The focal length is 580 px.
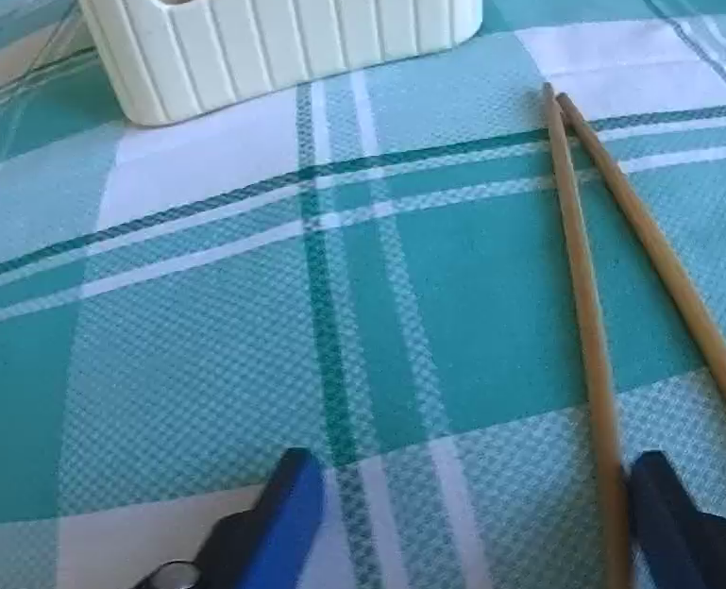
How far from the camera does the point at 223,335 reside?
152 mm

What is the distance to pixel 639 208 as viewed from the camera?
0.153m

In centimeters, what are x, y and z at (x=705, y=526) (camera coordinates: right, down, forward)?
(5.5, 3.9, 7.8)

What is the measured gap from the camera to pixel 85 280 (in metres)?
0.175

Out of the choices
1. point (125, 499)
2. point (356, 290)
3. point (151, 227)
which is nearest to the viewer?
point (125, 499)

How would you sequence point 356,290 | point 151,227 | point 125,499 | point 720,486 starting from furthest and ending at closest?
point 151,227 → point 356,290 → point 125,499 → point 720,486

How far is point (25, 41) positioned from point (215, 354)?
33.9cm

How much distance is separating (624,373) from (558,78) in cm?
12.9

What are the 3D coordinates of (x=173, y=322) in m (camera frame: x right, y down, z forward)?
(-0.054, 0.007, 0.158)

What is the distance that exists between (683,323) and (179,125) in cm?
19.3

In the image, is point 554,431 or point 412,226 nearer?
point 554,431

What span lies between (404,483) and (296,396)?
0.034 metres

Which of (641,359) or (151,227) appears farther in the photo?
(151,227)

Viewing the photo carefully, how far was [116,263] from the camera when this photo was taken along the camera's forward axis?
17.7 cm

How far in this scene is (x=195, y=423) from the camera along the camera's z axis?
13.8 centimetres

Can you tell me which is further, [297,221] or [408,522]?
[297,221]

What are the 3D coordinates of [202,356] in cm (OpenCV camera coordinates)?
(-4.3, 1.6, 15.0)

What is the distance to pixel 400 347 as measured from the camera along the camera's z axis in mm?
141

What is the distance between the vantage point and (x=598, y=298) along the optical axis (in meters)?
0.140

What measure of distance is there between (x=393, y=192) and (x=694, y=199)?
94 mm

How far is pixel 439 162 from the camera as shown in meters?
0.181

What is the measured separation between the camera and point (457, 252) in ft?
0.514
